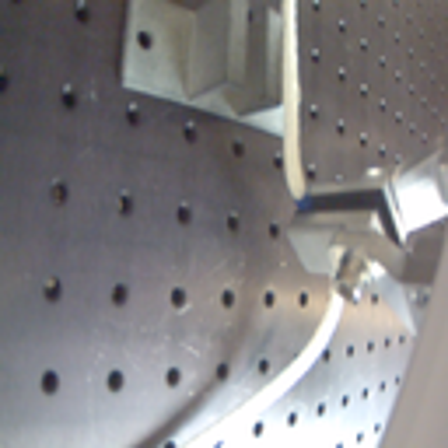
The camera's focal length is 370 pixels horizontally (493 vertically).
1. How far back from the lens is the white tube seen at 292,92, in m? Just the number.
0.132
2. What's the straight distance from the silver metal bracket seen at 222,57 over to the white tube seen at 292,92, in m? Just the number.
0.029
